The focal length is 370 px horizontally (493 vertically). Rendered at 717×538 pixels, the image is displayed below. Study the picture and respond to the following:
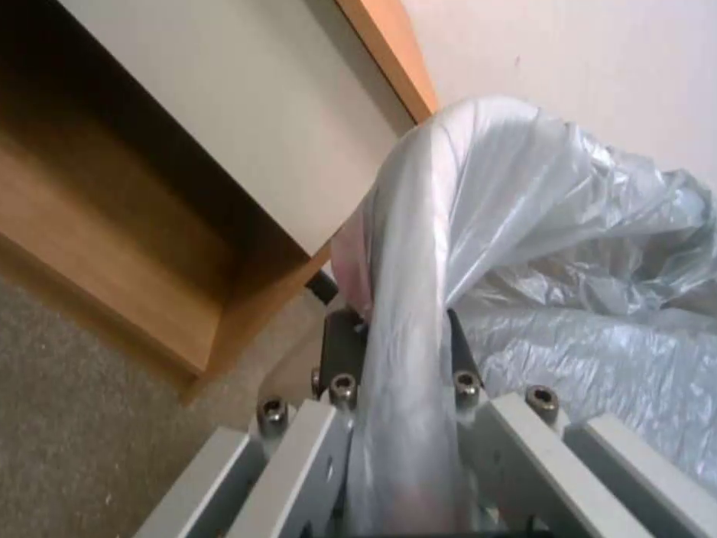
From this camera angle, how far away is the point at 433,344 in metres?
0.101

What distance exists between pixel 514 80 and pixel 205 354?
0.587 meters

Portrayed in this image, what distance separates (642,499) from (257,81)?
284mm

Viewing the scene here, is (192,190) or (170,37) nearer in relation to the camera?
(170,37)

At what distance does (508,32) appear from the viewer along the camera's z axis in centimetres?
59.8

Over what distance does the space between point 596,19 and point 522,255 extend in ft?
1.938

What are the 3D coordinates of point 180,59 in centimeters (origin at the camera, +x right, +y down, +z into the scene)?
(-12.9, -11.4, 26.9)

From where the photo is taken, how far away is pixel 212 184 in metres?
0.642

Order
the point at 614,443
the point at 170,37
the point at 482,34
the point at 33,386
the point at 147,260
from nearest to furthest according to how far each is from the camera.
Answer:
the point at 614,443, the point at 170,37, the point at 33,386, the point at 147,260, the point at 482,34

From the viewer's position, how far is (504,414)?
84 millimetres

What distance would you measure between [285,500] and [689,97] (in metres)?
0.821

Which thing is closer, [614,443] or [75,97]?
[614,443]

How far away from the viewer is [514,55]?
2.014 ft

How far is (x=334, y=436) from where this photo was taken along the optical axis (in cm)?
9.0

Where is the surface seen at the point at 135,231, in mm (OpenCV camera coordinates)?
(-299, -38, 495)

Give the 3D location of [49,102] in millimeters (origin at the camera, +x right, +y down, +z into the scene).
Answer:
(-397, -160, 471)

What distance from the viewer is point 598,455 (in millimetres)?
79

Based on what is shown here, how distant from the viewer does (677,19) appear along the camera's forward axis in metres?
0.576

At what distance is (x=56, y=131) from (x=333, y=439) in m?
0.553

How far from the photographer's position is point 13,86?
444 millimetres

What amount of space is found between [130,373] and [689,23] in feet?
2.939

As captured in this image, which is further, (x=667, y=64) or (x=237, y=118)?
(x=667, y=64)

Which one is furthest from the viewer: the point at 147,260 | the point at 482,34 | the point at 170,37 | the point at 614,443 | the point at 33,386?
the point at 482,34
